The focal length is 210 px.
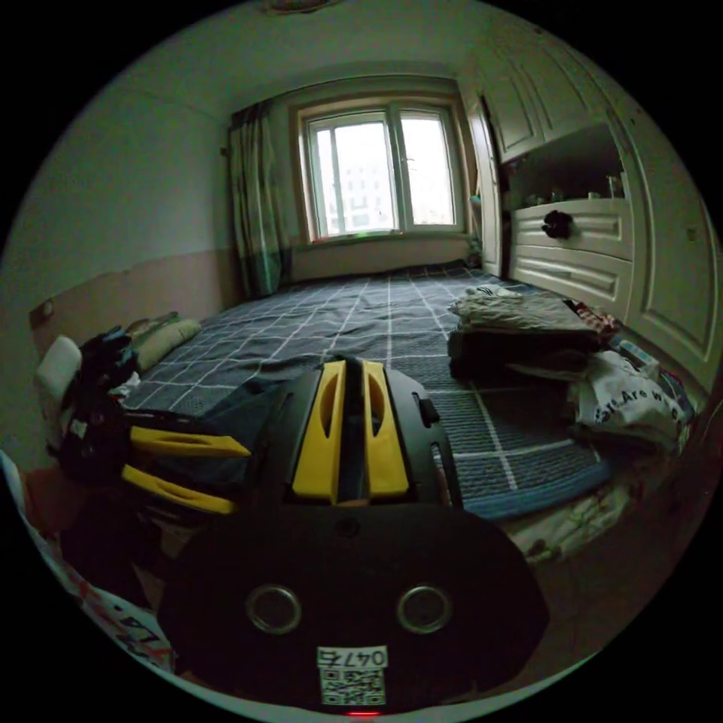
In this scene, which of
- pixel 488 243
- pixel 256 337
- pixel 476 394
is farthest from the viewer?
pixel 488 243

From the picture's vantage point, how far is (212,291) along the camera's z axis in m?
2.354

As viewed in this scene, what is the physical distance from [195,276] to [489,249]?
381.2 cm

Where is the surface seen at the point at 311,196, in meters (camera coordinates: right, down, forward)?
(-0.851, -2.818, 2.772)

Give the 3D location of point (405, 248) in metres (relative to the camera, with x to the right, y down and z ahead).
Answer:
(0.664, -1.847, 2.960)

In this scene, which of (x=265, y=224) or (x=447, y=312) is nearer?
(x=447, y=312)

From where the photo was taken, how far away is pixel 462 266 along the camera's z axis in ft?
9.202

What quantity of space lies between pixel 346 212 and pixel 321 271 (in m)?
1.148

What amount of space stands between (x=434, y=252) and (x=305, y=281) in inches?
82.84

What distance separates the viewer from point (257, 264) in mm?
2684

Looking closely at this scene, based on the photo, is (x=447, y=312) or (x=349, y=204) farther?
(x=349, y=204)

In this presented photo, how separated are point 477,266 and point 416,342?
2614mm

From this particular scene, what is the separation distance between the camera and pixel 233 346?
4.106 ft

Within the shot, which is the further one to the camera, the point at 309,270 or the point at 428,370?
the point at 309,270

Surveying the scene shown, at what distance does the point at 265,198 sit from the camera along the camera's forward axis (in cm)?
238.6

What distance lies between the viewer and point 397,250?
2981mm

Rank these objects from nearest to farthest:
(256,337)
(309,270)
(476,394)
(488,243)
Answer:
(476,394) → (256,337) → (488,243) → (309,270)

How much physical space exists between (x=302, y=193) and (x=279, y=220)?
22.34 inches

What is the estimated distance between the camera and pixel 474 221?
248.7cm

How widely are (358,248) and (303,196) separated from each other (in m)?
1.258

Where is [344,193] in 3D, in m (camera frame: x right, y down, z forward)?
(-0.308, -2.915, 2.849)

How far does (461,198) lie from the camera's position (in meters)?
2.550

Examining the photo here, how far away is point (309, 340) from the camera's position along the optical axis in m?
1.198
